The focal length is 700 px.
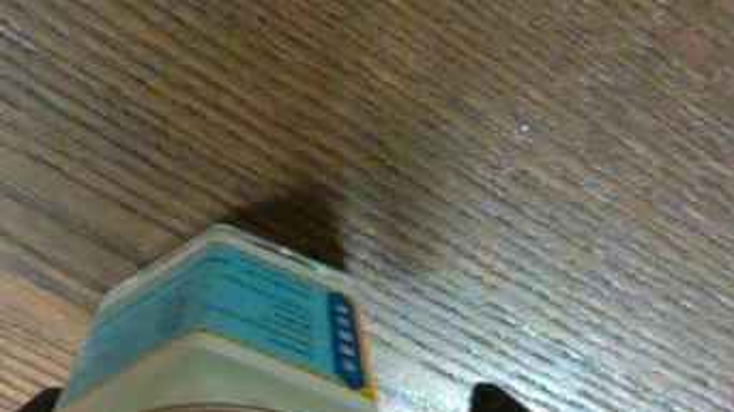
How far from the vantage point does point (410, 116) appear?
0.103 m

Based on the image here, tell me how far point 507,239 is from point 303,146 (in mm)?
35

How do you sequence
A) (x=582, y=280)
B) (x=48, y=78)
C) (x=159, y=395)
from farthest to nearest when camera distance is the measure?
(x=582, y=280) → (x=48, y=78) → (x=159, y=395)

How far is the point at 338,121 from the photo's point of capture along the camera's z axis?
0.102 meters

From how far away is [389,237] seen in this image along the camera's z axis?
0.110m

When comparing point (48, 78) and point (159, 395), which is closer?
point (159, 395)

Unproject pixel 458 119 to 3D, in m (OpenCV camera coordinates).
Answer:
(0.013, -0.013, 0.104)

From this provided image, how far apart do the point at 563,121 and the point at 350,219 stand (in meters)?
0.034

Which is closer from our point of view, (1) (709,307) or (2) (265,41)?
(2) (265,41)

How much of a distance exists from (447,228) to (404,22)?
0.032 m

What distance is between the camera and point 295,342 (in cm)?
8.3

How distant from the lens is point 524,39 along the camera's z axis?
0.329 ft

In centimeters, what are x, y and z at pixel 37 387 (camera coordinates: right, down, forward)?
(-5.6, 3.1, 11.4)

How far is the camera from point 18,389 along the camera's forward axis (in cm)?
11.4

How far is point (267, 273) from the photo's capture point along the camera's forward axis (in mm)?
96

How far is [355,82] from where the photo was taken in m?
0.100

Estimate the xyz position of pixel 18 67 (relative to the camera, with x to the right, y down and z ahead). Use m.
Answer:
(-0.050, -0.020, 0.094)

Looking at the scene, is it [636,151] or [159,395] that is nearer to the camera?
[159,395]

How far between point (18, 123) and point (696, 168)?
0.332 feet

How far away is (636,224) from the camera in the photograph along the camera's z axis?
0.113 metres

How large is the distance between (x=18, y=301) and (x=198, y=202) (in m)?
0.035

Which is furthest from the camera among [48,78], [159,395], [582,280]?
[582,280]

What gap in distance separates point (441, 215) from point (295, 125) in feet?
0.087
